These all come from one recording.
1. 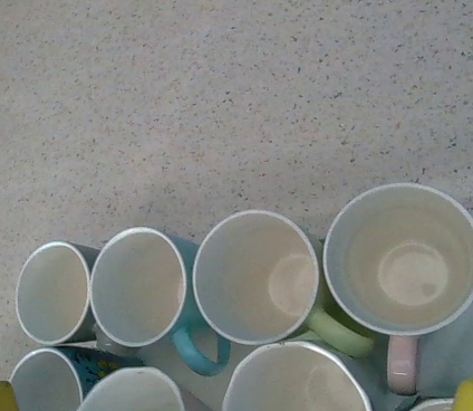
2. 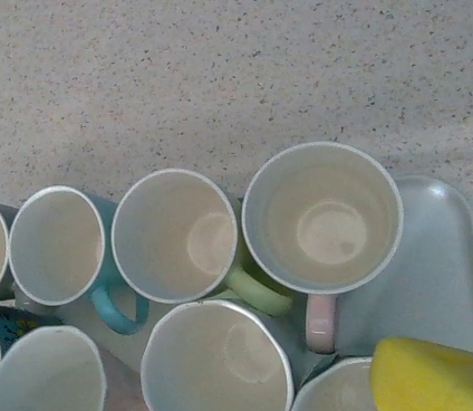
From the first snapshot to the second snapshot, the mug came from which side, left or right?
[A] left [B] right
B
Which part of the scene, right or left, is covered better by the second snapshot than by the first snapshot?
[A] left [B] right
B
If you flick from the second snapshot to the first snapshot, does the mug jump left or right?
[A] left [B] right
B
